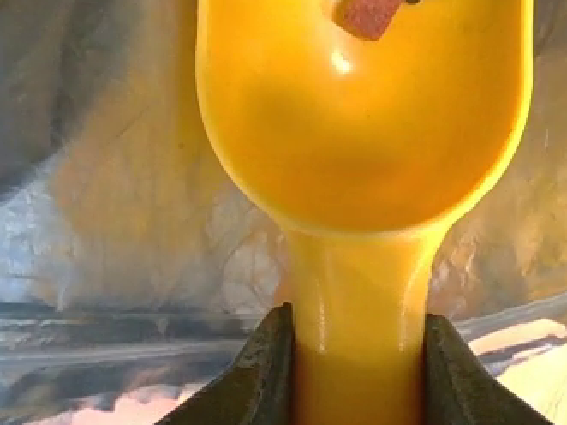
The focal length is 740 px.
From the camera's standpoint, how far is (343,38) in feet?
0.454

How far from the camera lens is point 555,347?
23.6 centimetres

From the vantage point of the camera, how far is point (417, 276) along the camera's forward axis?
0.390 ft

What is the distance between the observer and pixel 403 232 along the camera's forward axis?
118 mm

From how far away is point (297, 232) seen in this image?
121mm

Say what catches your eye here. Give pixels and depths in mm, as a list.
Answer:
- yellow scoop (367, 129): 136 mm

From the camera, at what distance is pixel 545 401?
24.5 centimetres

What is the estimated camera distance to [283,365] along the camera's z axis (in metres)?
0.112

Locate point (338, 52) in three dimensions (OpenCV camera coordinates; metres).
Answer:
(0.011, -0.030, 0.139)

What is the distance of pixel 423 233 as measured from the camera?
0.119 meters
